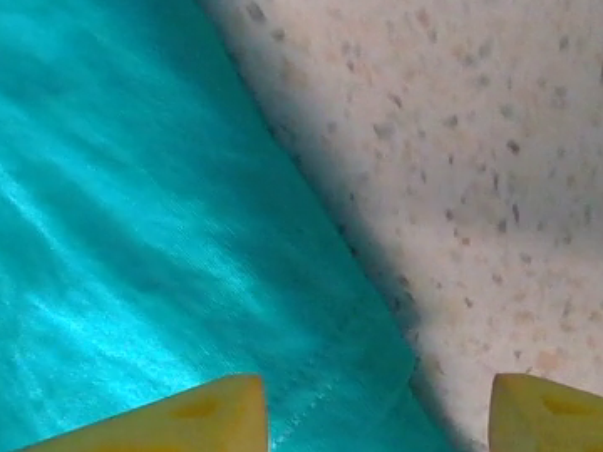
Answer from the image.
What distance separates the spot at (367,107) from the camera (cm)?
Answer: about 14.0 centimetres
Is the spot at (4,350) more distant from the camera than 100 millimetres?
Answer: yes
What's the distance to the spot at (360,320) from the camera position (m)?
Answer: about 0.138 metres
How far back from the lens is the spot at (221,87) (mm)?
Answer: about 138 millimetres
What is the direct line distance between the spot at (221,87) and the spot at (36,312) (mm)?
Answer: about 71 millimetres
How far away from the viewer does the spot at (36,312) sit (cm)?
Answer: about 16.3 centimetres
